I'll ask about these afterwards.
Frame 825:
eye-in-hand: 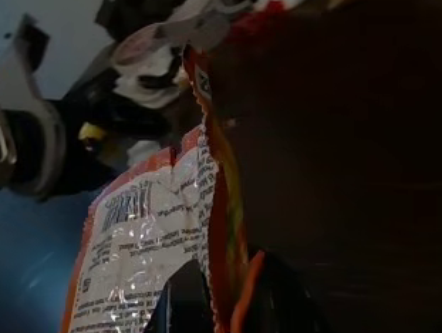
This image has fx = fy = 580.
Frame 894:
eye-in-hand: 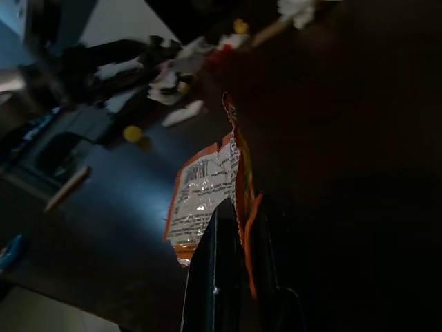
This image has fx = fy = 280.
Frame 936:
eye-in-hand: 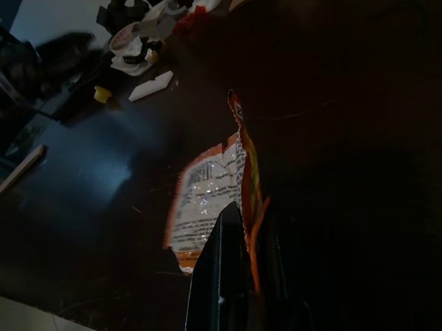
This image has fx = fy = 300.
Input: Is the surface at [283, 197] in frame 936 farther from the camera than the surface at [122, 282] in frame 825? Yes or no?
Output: Yes
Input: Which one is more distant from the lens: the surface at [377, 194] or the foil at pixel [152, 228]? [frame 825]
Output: The surface at [377, 194]
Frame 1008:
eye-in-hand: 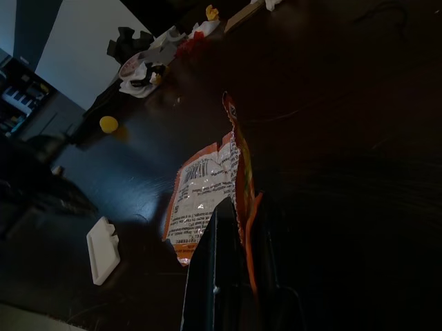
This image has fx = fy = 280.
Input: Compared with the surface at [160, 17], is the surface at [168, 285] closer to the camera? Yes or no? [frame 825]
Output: Yes
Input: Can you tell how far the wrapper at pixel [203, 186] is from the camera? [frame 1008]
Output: Roughly 0.144 metres
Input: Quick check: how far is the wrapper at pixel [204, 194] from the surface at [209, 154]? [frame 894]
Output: Roughly 0.027 metres
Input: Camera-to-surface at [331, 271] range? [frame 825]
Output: Roughly 0.240 metres
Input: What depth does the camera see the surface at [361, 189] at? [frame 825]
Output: Roughly 0.267 metres
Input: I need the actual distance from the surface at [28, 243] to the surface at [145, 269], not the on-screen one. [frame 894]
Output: Roughly 0.512 metres
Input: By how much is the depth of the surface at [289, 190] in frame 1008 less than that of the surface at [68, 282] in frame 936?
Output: 0.101 metres
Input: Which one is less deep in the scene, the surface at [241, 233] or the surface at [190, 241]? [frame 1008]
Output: The surface at [241, 233]
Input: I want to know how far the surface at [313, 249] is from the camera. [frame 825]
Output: Roughly 0.257 metres
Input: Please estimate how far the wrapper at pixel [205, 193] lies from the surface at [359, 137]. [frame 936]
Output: Roughly 0.086 metres
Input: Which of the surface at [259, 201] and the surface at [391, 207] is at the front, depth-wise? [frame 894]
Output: The surface at [259, 201]
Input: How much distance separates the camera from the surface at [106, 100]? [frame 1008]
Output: Roughly 0.599 metres
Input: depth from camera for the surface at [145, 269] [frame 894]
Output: Roughly 0.243 metres
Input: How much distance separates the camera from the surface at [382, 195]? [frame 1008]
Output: Roughly 0.119 metres
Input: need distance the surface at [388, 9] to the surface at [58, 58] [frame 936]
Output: Roughly 0.316 metres
